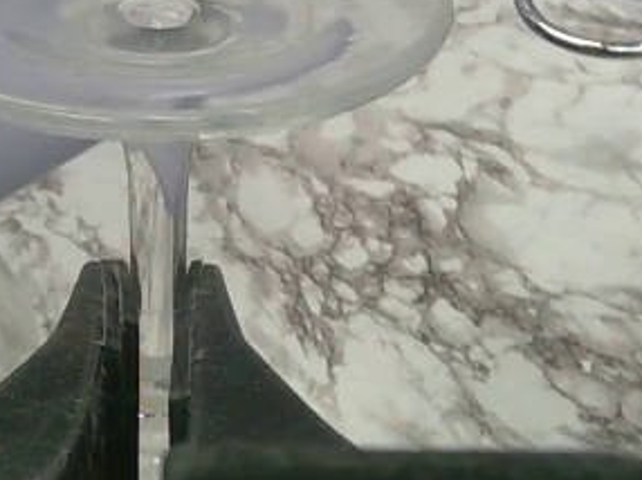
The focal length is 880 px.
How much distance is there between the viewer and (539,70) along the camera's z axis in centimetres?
73.8

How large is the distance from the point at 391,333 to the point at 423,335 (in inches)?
0.79

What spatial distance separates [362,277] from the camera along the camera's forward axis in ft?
2.025

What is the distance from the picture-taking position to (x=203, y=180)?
727mm

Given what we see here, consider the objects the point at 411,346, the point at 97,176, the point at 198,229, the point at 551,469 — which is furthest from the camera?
the point at 97,176

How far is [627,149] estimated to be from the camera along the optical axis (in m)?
0.652

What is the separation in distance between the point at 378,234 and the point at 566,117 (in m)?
0.175

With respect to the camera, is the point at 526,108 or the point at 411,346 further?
the point at 526,108

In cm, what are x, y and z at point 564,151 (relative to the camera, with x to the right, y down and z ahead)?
(17.5, -6.6, 66.5)

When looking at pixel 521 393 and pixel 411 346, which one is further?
pixel 411 346

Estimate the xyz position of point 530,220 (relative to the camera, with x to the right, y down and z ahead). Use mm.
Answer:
(140, -14, 622)

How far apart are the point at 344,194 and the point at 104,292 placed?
558 mm

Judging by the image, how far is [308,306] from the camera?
1.994 feet

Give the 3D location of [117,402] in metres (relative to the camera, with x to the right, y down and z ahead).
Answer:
(-0.024, 0.019, 0.103)

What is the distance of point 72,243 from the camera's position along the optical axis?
70.7cm

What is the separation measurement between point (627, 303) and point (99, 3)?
1.682 feet

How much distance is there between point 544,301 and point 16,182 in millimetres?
505

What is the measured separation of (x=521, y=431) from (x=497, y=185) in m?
0.204

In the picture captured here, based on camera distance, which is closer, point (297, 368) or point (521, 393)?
point (521, 393)

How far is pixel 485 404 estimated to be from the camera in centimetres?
52.8

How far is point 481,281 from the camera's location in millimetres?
593

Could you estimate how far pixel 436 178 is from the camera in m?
0.671

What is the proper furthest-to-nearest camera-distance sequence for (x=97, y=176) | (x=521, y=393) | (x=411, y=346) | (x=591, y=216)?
(x=97, y=176), (x=591, y=216), (x=411, y=346), (x=521, y=393)
